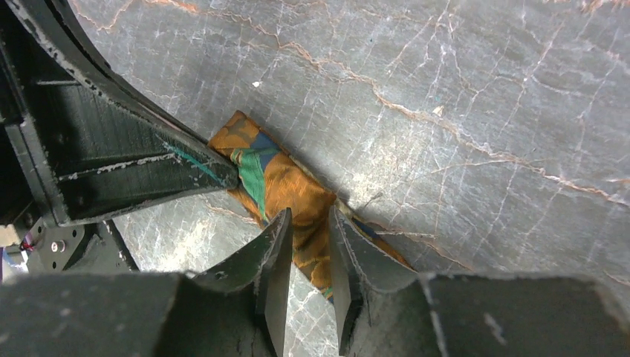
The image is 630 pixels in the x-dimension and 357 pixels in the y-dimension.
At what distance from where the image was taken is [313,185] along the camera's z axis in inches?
6.15

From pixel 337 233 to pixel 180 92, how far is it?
0.550 ft

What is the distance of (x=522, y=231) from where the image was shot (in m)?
0.13

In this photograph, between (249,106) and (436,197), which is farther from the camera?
(249,106)

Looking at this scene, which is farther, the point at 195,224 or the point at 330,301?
the point at 195,224

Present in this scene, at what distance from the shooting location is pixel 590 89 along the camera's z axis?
0.393ft

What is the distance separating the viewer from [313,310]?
16.7 centimetres

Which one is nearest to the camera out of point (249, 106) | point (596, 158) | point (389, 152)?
point (596, 158)

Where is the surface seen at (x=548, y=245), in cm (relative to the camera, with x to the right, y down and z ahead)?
(9.1, 2.6, 12.3)

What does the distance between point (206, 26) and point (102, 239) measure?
0.18 metres

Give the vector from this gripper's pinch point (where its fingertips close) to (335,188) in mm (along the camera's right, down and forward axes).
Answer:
(13, -12, 16)

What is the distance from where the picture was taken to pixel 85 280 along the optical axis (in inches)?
1.34

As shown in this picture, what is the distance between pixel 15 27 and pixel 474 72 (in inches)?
7.00

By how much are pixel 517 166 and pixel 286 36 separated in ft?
0.45

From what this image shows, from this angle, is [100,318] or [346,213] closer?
[100,318]

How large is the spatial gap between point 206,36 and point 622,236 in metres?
0.24

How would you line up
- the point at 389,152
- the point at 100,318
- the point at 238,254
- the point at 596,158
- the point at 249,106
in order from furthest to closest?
1. the point at 249,106
2. the point at 389,152
3. the point at 596,158
4. the point at 238,254
5. the point at 100,318

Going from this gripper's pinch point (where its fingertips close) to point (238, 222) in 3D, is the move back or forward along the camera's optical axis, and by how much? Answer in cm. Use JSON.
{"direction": "forward", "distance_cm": 4.4}

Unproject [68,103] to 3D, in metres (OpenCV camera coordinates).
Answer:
(-0.102, -0.032, 0.133)

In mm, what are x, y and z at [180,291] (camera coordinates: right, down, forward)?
(-16, 13, 38)

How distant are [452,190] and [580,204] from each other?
0.147ft

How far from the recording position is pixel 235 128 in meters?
0.17

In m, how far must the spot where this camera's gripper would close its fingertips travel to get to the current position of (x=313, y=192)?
0.01

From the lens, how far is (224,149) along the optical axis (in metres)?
0.17

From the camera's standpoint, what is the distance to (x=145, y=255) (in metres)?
0.23

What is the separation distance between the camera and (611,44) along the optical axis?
0.386 ft

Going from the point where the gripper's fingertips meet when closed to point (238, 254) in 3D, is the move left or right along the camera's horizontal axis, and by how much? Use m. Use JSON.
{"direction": "left", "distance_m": 0.020}
